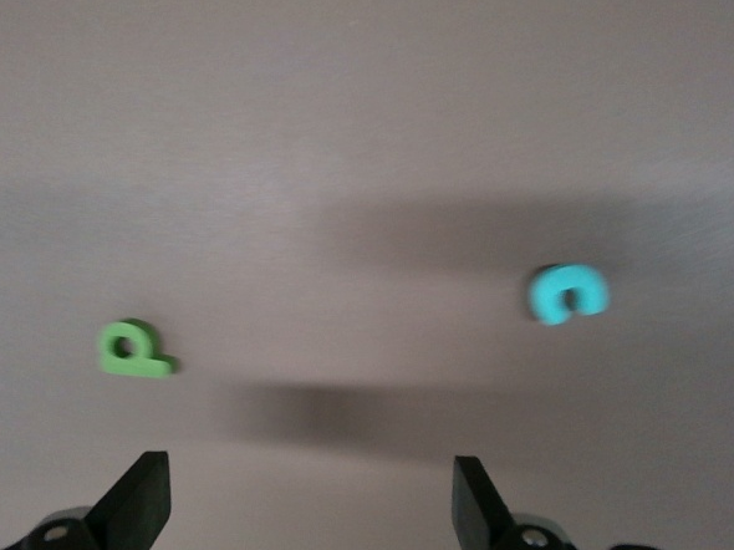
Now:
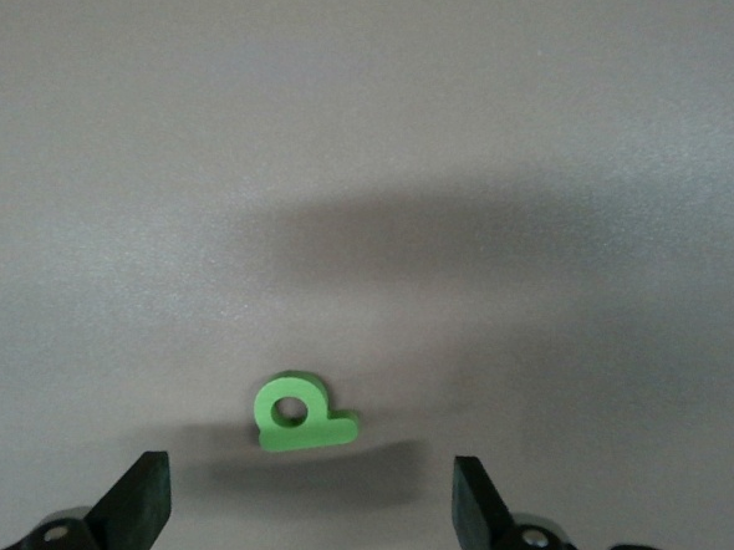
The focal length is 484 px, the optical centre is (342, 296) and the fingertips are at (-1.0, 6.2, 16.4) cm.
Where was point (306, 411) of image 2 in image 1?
[137, 350]
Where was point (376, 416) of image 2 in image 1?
[187, 363]
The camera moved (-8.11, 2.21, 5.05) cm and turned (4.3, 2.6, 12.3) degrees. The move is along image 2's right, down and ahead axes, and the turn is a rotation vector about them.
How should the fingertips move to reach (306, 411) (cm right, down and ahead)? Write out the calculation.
Same point in image 1: (137, 350)
Lens distortion: small
With the camera's turn undone = (137, 350) rotated by (-4.3, -2.6, -12.3) degrees = (128, 435)
Disparity in x = 128 - 306 = -178 px
Pixels from centre = 128 - 342 = -214 px
Depth = (focal length · move right - pixels from centre · move ahead) / disparity = (484 · (-8.11) - (-214) · 5.05) / (-178) = (-3925.24 - (-1080.7)) / (-178) = -2844.54 / (-178) = 16.0 cm
Right of the camera = (x - centre x) · depth / focal length = (306 - 342) · 16.0 / 484 = -1.2 cm
Down from the camera = (y - centre y) · depth / focal length = (411 - 296) · 16.0 / 484 = 3.8 cm
From the fingertips = (right, down, depth) - fingertips = (-1.2, 3.8, 16.0) - (-1.0, 6.2, 16.4) = (-0.2, -2.4, -0.4) cm
Between the fingers? no
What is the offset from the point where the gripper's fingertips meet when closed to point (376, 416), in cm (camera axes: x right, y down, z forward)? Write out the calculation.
Same point in image 1: (187, 363)
Lens distortion: small
With the camera's turn undone = (187, 363) rotated by (-4.3, -2.6, -12.3) degrees = (182, 437)
Disparity in x = 182 - 376 = -194 px
Pixels from centre = 182 - 342 = -160 px
Depth = (focal length · move right - pixels from centre · move ahead) / disparity = (484 · (-8.11) - (-160) · 5.05) / (-194) = (-3925.24 - (-808)) / (-194) = -3117.24 / (-194) = 16.1 cm
Right of the camera = (x - centre x) · depth / focal length = (376 - 342) · 16.1 / 484 = 1.1 cm
Down from the camera = (y - centre y) · depth / focal length = (416 - 296) · 16.1 / 484 = 4.0 cm
From the fingertips = (right, down, depth) - fingertips = (1.1, 4.0, 16.1) - (-1.0, 6.2, 16.4) = (2.1, -2.2, -0.3) cm
Between the fingers? no
